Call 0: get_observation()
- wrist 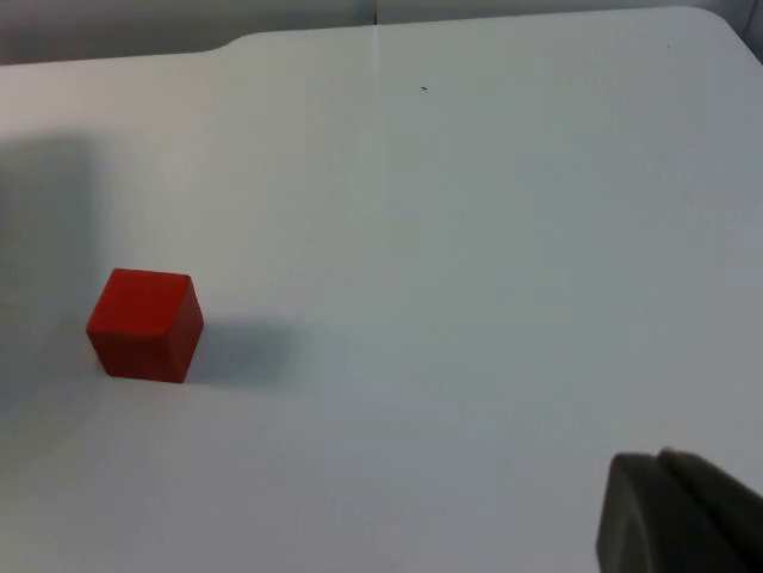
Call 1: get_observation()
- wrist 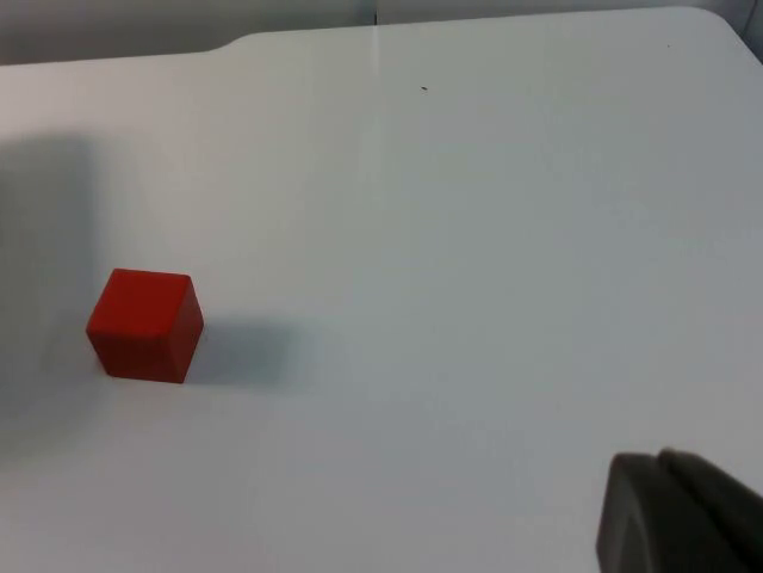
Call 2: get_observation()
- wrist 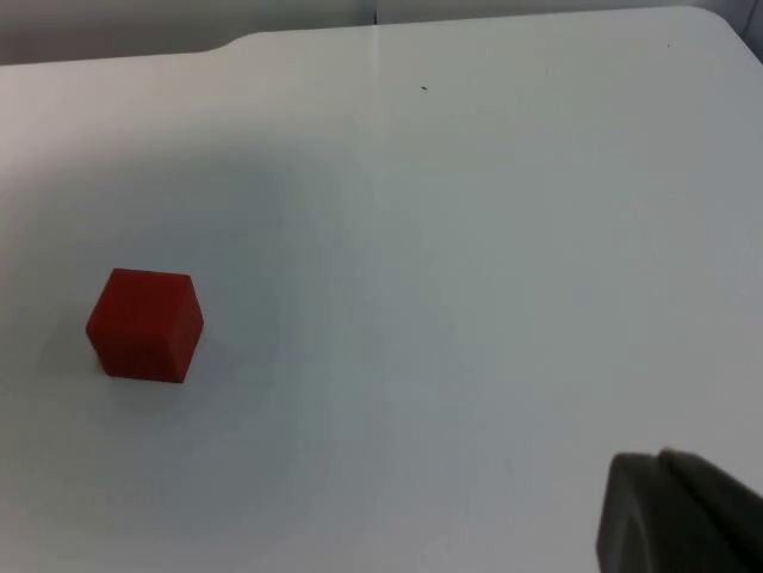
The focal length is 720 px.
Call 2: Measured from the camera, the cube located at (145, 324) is 42.1 centimeters away.
